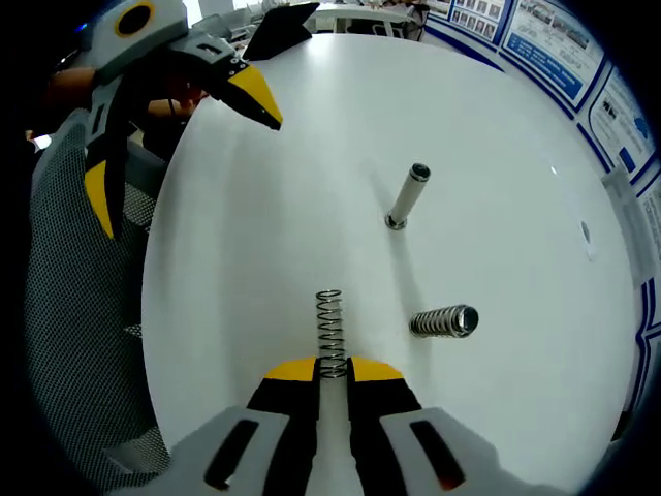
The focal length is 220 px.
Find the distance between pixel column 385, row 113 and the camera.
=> 20.8 centimeters
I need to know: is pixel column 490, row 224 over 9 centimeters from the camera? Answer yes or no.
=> yes
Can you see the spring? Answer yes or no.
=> yes
